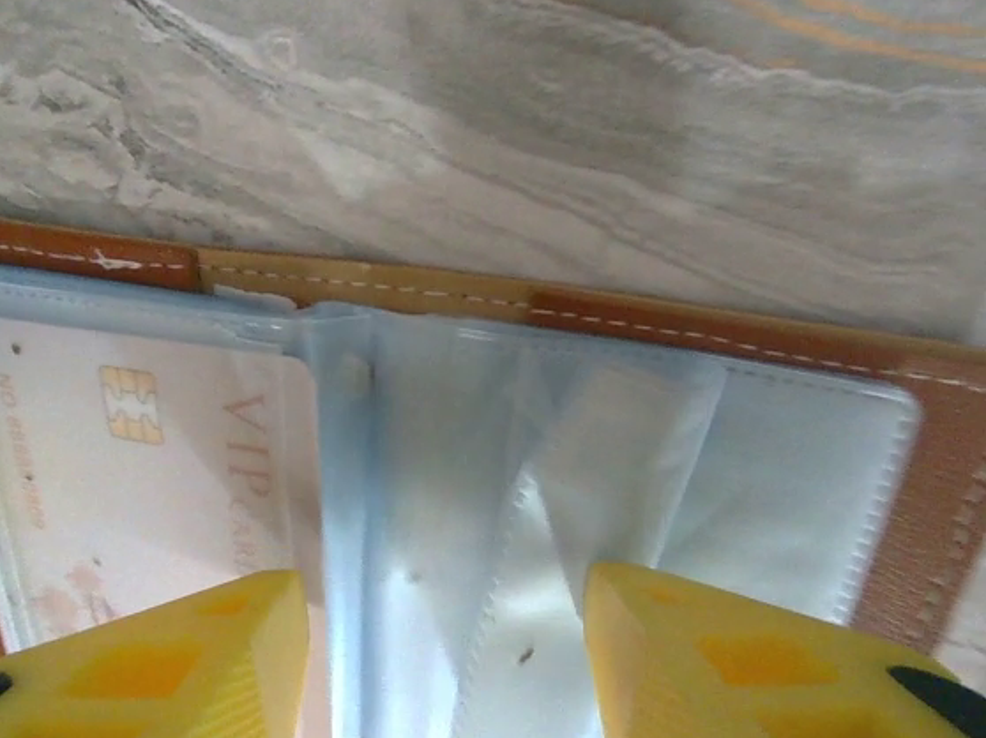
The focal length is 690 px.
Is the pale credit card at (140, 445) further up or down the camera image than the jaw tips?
up
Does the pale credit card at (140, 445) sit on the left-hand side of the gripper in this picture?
yes
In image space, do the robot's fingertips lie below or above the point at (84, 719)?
above
